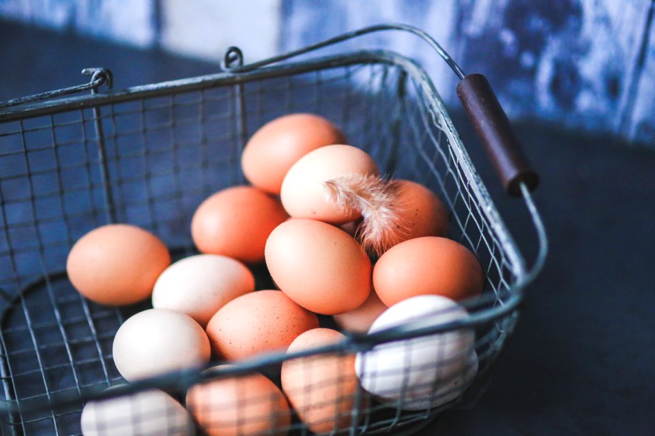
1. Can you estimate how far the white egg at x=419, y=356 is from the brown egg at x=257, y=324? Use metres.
Estimated: 0.097 m.
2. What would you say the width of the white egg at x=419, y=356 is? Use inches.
2.1 in wide.
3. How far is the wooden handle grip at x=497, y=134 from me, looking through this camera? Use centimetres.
Around 48.5 cm.
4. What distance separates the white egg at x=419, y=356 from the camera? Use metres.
0.471 m from the camera.
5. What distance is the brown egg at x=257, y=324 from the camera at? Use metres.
I'd estimate 0.526 m.
